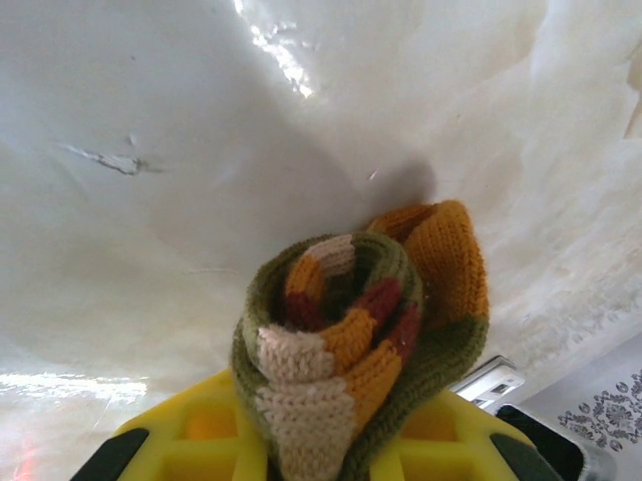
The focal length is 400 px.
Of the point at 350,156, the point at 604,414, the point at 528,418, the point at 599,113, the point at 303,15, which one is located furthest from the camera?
the point at 604,414

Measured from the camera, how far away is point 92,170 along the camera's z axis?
0.058 m

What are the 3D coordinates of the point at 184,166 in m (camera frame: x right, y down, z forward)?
(-0.021, -0.012, 0.064)

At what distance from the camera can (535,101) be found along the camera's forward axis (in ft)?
0.285

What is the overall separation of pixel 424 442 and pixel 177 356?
6.9cm

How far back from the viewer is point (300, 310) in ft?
0.220

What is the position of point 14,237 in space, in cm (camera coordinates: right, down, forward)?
(-4.7, -0.1, 6.1)

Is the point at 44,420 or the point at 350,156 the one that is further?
the point at 44,420

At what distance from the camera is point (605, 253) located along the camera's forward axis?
192mm

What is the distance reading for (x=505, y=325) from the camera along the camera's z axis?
8.51 inches

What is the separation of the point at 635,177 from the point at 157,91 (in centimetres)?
16.2

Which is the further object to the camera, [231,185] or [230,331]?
[230,331]

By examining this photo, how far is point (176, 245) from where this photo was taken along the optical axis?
7.5 centimetres

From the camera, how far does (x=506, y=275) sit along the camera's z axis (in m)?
0.159

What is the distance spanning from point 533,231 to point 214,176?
119mm

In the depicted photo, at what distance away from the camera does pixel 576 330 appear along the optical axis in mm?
317

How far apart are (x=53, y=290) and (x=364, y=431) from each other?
6.0cm
